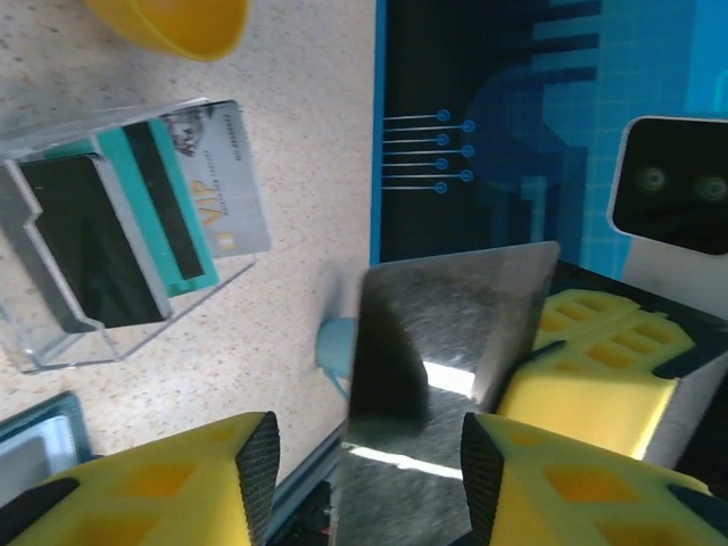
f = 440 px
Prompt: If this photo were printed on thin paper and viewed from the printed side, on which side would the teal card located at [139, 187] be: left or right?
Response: Left

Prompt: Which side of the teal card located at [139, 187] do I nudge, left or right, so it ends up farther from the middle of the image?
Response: Right

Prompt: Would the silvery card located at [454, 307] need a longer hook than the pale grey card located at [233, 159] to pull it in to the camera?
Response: No

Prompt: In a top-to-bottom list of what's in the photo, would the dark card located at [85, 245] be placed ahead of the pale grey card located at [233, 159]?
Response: No

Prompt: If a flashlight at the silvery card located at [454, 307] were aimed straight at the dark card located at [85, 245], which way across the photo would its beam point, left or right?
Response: Left

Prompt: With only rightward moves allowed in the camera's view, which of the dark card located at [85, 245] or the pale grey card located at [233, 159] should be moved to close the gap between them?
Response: The dark card

